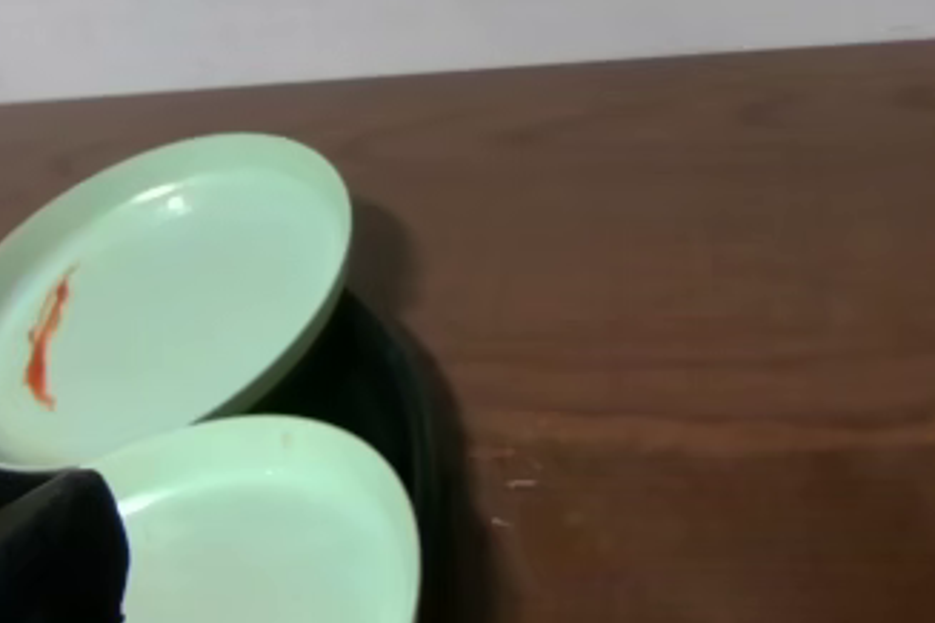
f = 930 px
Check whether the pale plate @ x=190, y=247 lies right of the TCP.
no
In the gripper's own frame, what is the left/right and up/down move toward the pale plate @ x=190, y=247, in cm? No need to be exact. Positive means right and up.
[-17, -13]
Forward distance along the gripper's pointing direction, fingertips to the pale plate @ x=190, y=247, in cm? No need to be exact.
30
